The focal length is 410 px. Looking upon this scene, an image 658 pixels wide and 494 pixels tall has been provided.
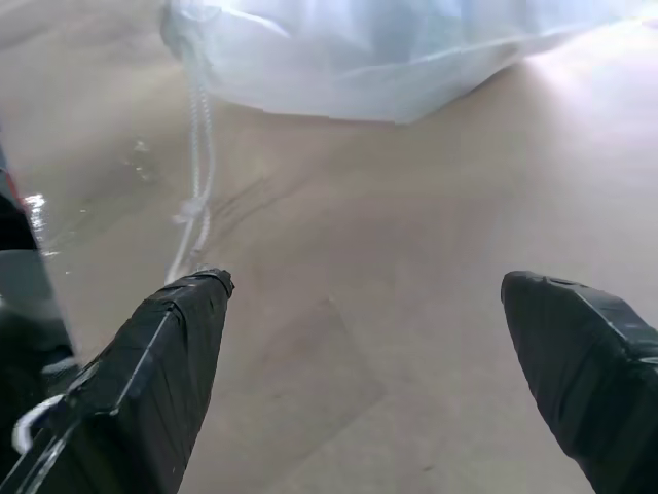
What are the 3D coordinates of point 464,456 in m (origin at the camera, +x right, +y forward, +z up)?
(0.044, 0.122, -0.065)

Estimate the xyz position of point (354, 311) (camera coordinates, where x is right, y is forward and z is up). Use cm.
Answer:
(1.4, 15.8, -2.6)

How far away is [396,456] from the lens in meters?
0.128

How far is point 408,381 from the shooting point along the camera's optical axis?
141mm

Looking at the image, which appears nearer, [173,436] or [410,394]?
[173,436]

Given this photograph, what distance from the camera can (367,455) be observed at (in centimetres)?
12.9

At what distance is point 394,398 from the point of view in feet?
0.453

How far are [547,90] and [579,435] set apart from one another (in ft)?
0.666

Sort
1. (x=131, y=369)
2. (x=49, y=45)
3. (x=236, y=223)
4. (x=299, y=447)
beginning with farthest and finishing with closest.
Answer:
1. (x=49, y=45)
2. (x=236, y=223)
3. (x=299, y=447)
4. (x=131, y=369)

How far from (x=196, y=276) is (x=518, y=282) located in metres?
0.075

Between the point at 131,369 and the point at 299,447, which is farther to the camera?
the point at 299,447

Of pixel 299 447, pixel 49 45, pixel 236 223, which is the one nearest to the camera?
pixel 299 447

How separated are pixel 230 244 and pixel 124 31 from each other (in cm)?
22.1

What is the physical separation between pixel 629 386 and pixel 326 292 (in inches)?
4.46

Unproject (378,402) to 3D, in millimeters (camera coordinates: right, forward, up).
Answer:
(21, 138, -54)

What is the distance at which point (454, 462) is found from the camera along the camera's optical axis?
12.2cm

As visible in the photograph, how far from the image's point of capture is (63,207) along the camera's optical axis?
214 millimetres

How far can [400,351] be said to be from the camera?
14.7 centimetres

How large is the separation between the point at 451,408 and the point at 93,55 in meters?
0.319

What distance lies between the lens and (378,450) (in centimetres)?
12.9

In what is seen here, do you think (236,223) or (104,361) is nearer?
(104,361)

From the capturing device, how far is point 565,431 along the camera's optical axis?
0.239 feet
